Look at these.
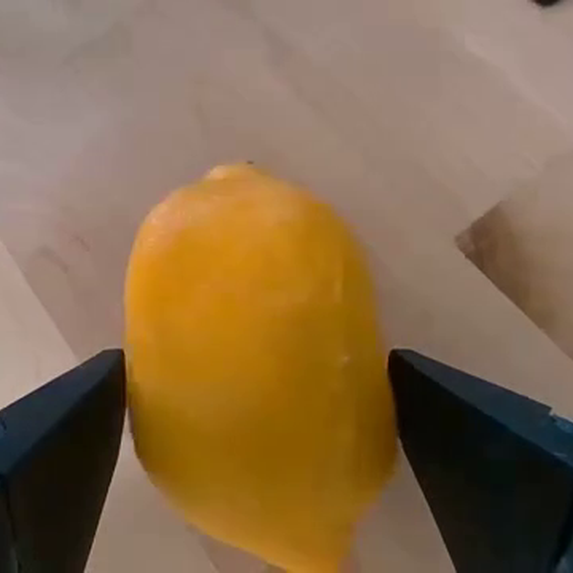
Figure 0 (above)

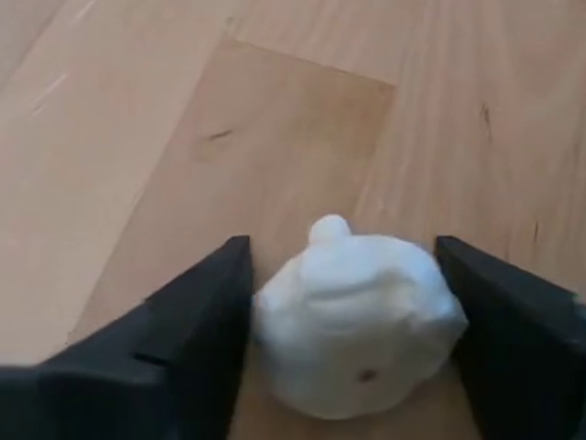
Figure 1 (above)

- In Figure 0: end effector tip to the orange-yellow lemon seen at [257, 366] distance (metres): 0.03
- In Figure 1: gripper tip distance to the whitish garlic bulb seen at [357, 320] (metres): 0.03
